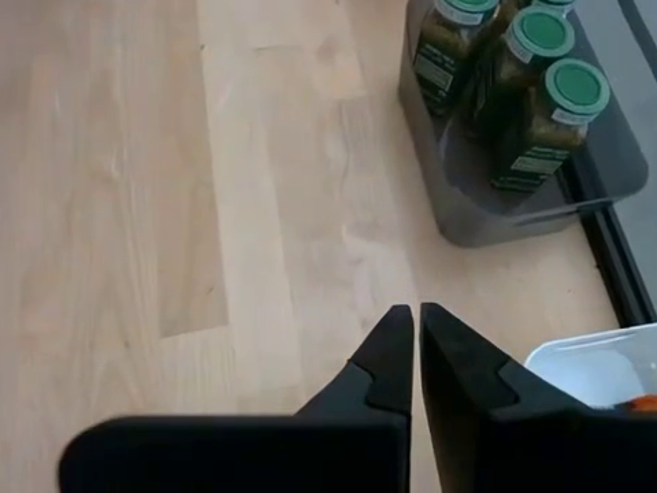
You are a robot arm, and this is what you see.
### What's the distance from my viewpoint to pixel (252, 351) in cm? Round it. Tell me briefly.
Maybe 32 cm.

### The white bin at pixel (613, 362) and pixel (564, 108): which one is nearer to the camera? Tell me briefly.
Pixel (564, 108) is nearer.

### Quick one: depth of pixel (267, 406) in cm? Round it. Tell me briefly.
Close to 31 cm.

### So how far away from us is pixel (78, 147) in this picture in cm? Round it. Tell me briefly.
Looks like 37 cm.

